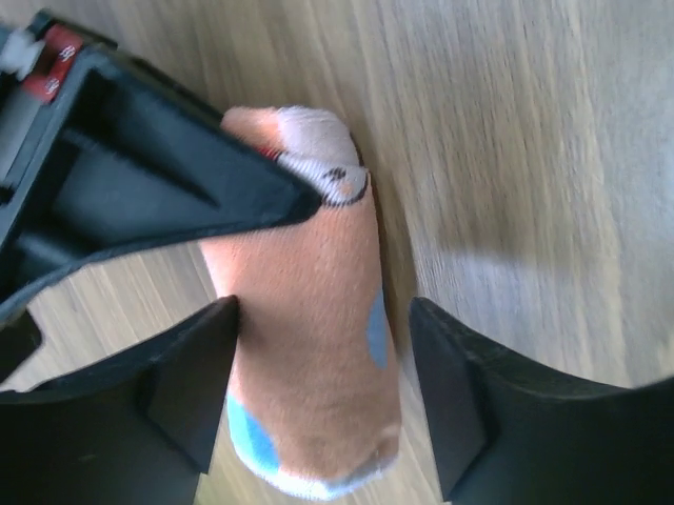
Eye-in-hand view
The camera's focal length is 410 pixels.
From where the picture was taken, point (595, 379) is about 16.4 centimetres away.
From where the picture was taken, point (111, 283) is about 29.4 centimetres away.
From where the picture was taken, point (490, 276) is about 16.7 centimetres away.
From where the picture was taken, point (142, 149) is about 13.3 centimetres away.
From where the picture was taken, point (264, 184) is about 13.8 centimetres away.
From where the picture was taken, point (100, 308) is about 31.5 centimetres away.
